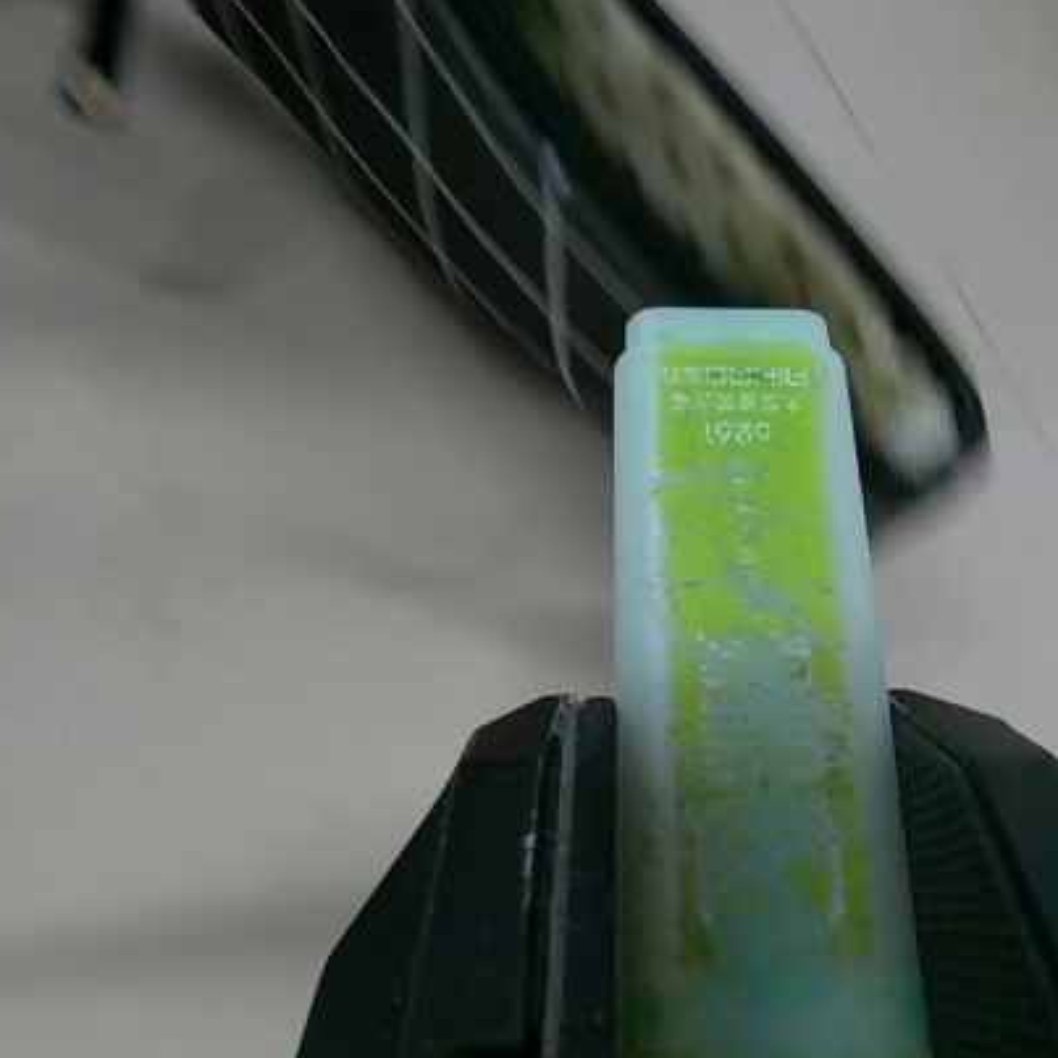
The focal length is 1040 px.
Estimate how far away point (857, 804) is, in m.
0.084
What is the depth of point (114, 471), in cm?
20.9
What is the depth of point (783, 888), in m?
0.080
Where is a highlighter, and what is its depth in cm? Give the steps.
Position in the image: (754, 886)
Edge pixels: (617, 780), (895, 777)
Size in pixels = √((895 - 617)² + (780 - 777)²) = 278 px
Physical size ≈ 2.3 cm
Distance = focal length · physical size / size in pixels = 1040 · 2.3 / 278 = 8.6 cm
